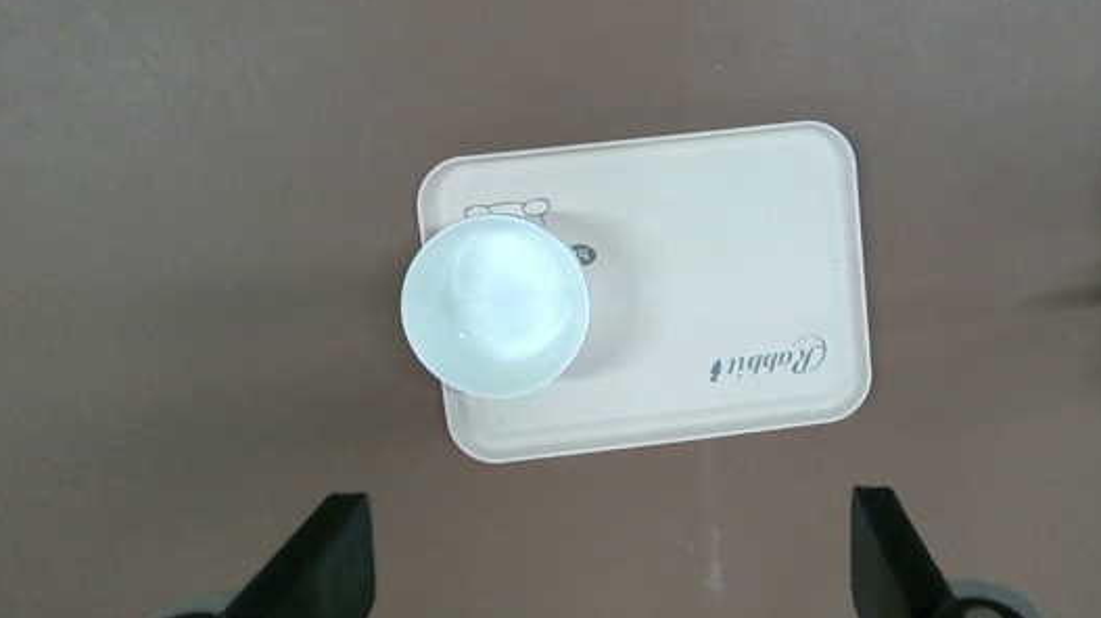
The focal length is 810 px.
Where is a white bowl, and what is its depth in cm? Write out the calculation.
Pixel: (496, 303)
Edges: (402, 305), (588, 305)
Apparent size = 588 - 402 = 186 px
Physical size ≈ 11.9 cm
Depth = focal length × physical size / apparent size = 810 × 11.9 / 186 = 51.8 cm
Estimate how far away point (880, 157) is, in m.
0.581
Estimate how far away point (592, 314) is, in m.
0.579
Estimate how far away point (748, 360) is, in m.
0.589
